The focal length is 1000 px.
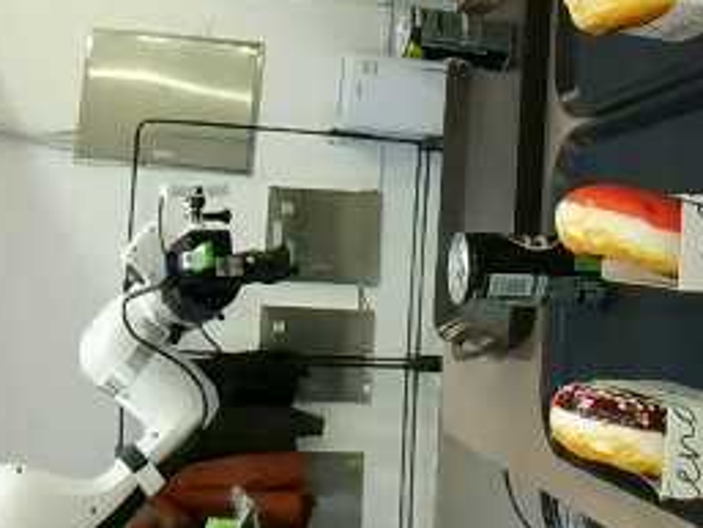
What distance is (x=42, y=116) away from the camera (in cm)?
309.7

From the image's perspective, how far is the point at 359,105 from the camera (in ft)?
10.321

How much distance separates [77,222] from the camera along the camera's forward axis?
310.3 centimetres

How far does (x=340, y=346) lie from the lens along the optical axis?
3.161 metres

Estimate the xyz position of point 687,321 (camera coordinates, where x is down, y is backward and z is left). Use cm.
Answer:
(3.4, -55.2, -19.3)

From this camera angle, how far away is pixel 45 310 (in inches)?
121.80

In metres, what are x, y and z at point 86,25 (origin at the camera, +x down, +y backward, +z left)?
(-0.760, -3.106, 0.872)

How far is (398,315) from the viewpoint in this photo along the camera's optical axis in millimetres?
3173

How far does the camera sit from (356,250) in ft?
10.374

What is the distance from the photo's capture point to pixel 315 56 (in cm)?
316.0

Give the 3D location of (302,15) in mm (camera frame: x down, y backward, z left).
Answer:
(-799, -3155, 171)

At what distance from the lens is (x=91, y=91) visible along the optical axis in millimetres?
3107
